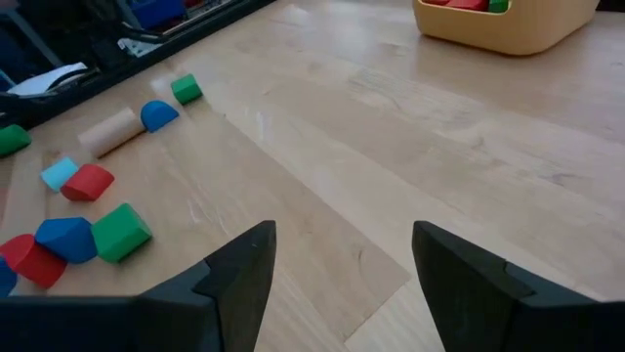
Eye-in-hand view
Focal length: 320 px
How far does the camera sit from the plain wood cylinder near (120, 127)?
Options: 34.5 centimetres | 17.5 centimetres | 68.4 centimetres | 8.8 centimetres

34.5 centimetres

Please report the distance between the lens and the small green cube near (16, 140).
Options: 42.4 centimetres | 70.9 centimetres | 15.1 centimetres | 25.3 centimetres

42.4 centimetres

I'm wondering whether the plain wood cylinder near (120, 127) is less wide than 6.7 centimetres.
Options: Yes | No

Yes

